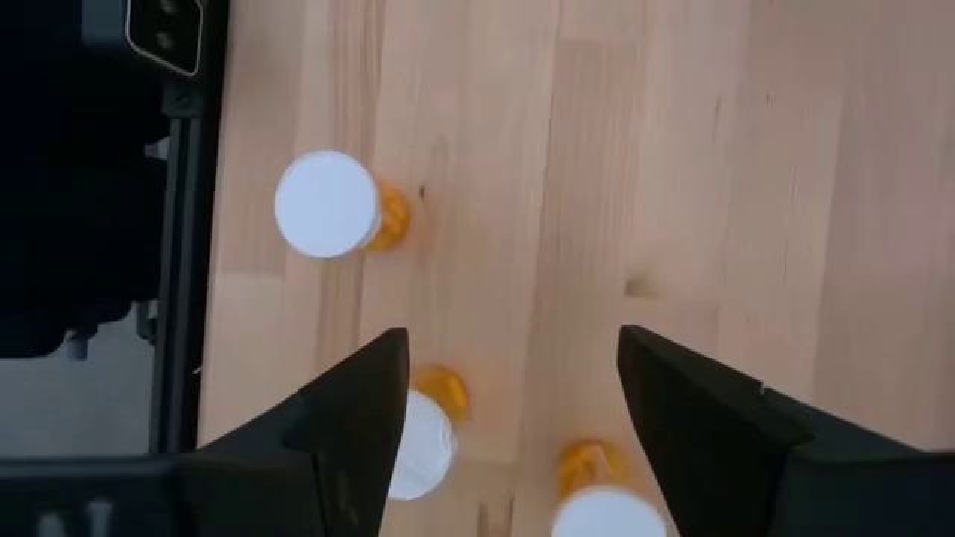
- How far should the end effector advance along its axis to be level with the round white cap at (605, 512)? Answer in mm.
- approximately 43 millimeters
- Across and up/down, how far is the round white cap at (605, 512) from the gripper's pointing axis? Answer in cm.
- right by 4 centimeters, down by 10 centimeters
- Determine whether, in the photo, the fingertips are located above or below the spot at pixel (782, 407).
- above
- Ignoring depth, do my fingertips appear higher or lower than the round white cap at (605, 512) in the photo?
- higher
